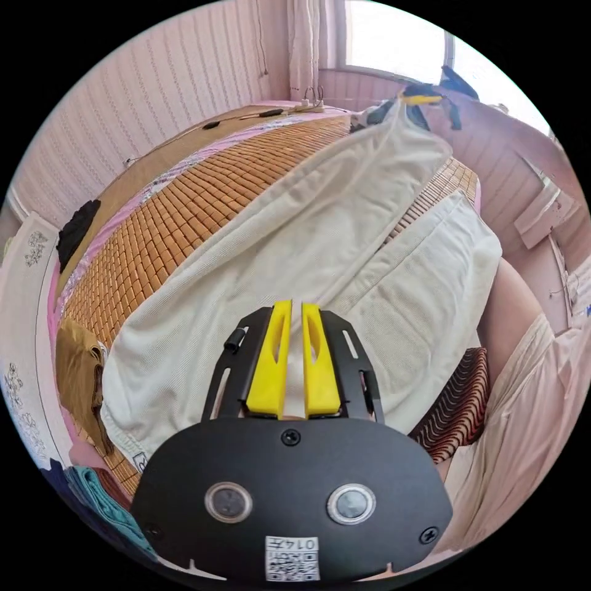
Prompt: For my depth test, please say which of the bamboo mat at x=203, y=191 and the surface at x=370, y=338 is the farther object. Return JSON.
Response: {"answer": "bamboo mat at x=203, y=191"}

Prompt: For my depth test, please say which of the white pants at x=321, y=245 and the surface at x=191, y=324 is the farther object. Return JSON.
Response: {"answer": "white pants at x=321, y=245"}

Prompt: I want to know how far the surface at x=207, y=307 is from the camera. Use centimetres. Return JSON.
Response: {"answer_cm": 23.4}

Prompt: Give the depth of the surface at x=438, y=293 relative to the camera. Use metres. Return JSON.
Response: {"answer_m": 0.231}

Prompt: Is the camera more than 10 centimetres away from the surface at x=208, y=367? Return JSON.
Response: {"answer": true}

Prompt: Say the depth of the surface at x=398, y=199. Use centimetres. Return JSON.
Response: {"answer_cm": 32.1}

